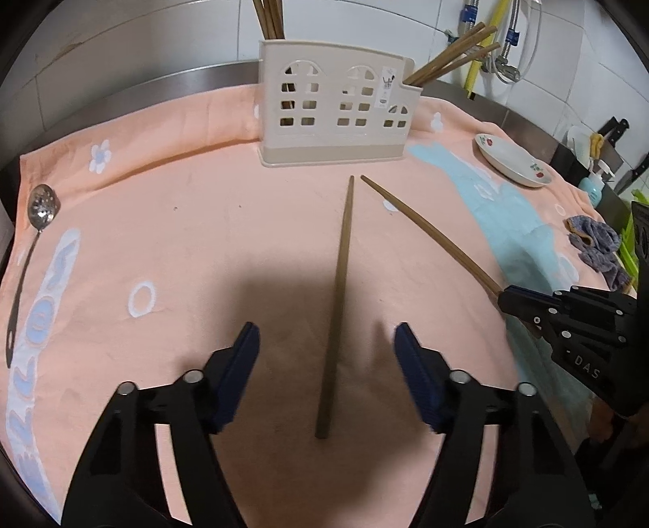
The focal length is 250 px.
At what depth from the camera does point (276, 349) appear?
13.3cm

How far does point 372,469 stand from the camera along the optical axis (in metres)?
0.094

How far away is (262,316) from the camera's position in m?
0.146

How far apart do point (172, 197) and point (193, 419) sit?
0.743 feet

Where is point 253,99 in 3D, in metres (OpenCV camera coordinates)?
(-0.093, -0.209, 0.261)

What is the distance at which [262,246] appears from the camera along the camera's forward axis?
0.182 m

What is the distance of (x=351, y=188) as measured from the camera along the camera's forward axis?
0.805 feet

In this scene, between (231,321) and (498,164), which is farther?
(498,164)

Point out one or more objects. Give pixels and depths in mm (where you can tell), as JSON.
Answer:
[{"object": "peach towel", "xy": [195, 228], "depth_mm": 187}, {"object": "slotted spoon", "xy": [41, 211]}, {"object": "cream utensil holder", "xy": [337, 118], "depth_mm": 235}]

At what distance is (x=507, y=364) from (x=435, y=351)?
105 millimetres

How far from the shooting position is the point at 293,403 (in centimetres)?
11.5

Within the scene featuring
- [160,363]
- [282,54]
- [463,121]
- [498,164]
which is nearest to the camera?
[160,363]

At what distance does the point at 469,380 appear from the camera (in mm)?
69

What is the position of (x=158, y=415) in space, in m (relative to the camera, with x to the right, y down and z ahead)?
(-0.055, 0.050, 0.057)

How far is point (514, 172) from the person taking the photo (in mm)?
319

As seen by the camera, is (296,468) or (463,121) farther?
(463,121)

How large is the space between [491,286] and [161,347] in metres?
0.251

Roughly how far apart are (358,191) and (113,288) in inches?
9.46
